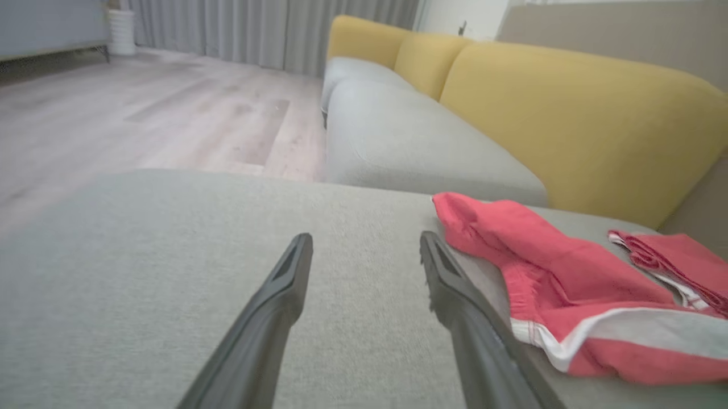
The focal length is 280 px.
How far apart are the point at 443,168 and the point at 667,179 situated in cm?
55.7

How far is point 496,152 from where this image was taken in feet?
2.740

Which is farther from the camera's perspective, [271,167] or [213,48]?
[213,48]

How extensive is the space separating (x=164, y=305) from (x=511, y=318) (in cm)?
28.1

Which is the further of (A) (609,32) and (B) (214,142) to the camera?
(B) (214,142)

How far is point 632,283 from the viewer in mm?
225

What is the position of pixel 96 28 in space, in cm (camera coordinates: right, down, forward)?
(-199.3, -140.9, 194.0)

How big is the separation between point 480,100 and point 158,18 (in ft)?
11.626

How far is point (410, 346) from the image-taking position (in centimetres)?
21.6

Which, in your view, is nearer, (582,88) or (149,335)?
(149,335)

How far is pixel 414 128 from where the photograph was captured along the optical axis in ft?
2.697

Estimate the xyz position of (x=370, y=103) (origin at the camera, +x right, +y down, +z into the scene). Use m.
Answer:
(0.024, -0.406, 0.995)

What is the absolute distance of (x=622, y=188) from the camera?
655 millimetres

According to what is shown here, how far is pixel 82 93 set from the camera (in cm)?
149.1

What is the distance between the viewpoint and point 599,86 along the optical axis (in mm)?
690

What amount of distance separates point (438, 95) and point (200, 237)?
165.6cm

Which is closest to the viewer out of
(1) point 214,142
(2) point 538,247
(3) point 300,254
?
(3) point 300,254

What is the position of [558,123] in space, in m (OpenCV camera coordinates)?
(0.563, -0.270, 0.789)

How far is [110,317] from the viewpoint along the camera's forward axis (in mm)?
192

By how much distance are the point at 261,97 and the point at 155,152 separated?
1178 millimetres

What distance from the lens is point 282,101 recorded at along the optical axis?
6.976 ft

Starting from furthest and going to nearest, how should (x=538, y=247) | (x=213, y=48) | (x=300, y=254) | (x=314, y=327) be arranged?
1. (x=213, y=48)
2. (x=538, y=247)
3. (x=314, y=327)
4. (x=300, y=254)

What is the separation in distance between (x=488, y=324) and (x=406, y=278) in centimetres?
20.9
